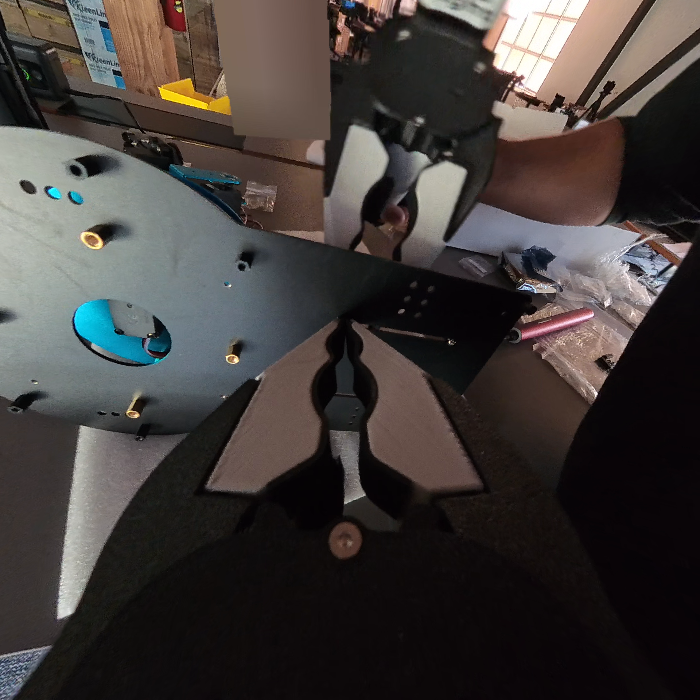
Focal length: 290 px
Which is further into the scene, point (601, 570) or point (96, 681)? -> Point (601, 570)
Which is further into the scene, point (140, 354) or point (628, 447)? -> Point (628, 447)
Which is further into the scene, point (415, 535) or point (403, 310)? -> Point (403, 310)
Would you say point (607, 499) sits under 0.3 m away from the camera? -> Yep
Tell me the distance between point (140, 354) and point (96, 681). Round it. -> 0.15 m
